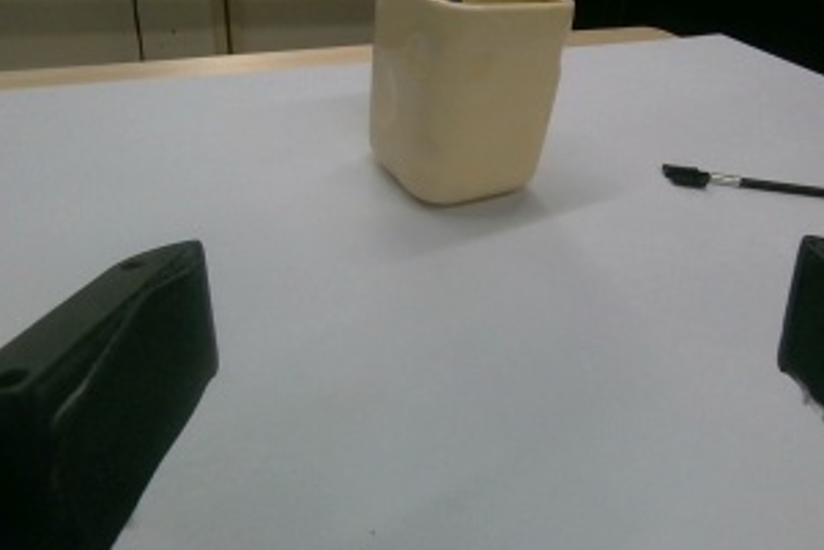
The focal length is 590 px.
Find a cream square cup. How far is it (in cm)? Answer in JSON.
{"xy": [469, 53], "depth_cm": 27.0}
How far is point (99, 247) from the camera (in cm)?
26.5
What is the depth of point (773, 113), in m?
0.51
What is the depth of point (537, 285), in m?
0.28
